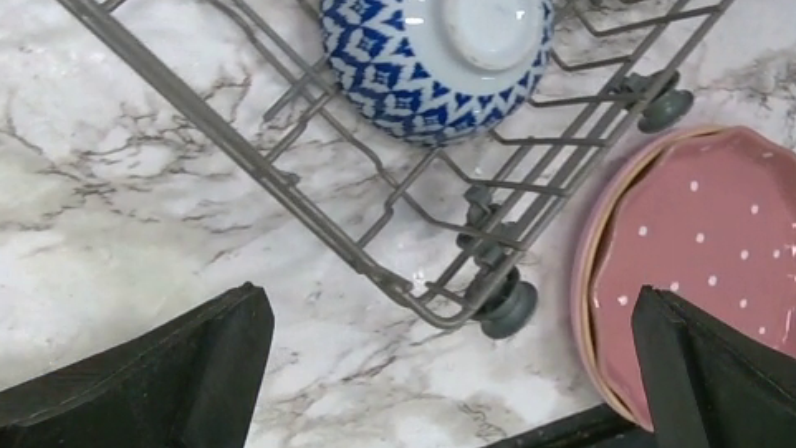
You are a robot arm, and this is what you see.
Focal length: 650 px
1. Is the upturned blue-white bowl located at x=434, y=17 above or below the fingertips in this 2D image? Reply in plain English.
In the 2D image, the upturned blue-white bowl located at x=434, y=17 is above the fingertips.
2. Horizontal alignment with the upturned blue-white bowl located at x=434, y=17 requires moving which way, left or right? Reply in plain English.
Relative to my fingers, the upturned blue-white bowl is on my left.
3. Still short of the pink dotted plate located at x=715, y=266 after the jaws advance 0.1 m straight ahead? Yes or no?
yes
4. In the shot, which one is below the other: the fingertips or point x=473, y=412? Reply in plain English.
Point x=473, y=412 appears below the fingertips in the shot.
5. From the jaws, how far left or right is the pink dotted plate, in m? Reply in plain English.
The left/right displacement of the pink dotted plate relative to the tool tip is 0.158 m to the right.
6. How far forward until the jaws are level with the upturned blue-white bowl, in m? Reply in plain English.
Counting only the direction the gripper points, the upturned blue-white bowl is ahead of the jaw tips by 0.154 m.
